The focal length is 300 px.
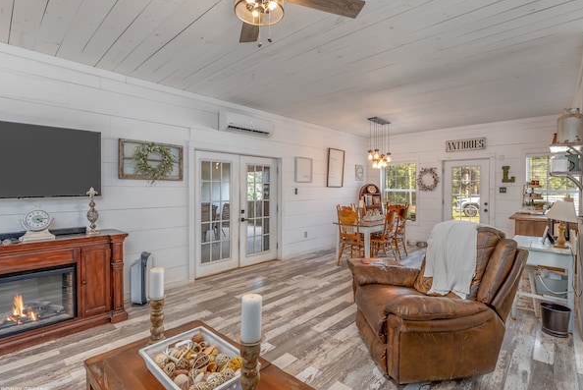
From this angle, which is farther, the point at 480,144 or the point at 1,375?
the point at 480,144

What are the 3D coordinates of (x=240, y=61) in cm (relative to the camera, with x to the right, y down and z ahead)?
(-52, -136, 300)

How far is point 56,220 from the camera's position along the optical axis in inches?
115

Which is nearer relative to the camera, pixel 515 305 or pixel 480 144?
pixel 515 305

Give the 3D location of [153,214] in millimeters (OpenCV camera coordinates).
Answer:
(-1709, 242, 3661)

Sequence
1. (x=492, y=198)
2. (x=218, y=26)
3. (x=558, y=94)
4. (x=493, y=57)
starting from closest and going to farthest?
(x=218, y=26) → (x=493, y=57) → (x=558, y=94) → (x=492, y=198)

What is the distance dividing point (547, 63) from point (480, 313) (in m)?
2.73

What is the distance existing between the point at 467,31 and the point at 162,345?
311cm

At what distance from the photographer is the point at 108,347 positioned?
2.45 m

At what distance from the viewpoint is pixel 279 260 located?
17.2 feet

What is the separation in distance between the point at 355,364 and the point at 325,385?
34 cm

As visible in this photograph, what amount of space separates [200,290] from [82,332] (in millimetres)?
1310

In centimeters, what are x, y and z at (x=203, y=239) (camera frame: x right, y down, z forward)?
(-127, 64, 429)

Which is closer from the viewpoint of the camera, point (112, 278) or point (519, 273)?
point (519, 273)

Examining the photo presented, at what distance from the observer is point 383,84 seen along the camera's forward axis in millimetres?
3609

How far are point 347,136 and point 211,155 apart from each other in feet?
11.7

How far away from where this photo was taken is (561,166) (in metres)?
2.69

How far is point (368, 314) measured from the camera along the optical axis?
225 cm

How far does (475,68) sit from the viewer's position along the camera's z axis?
3.13m

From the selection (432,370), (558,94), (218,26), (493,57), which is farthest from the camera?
(558,94)

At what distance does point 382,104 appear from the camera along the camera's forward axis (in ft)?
14.6

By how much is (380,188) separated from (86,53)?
6114 mm

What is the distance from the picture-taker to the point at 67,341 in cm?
255
